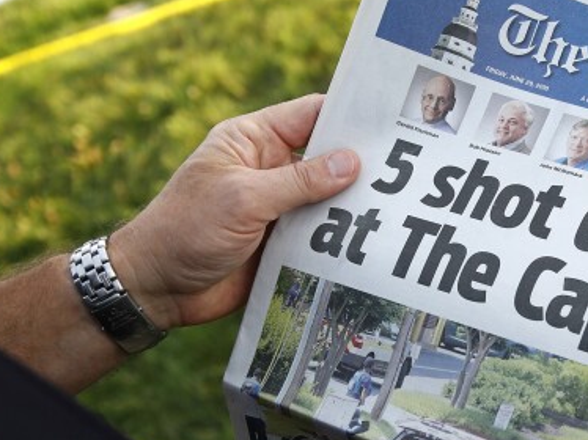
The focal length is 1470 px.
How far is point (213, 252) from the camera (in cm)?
79.3
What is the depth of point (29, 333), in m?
0.820
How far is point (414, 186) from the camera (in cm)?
77.2
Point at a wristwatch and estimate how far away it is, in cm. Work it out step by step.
Location: (110, 299)
Edges: (77, 247), (145, 349)
Size in the image = √((145 − 77)² + (349 − 247)²) = 123 px
True size ≈ 6.8 cm
Distance = focal length × true size / size in the image = 1470 × 6.8 / 123 = 81.3 cm
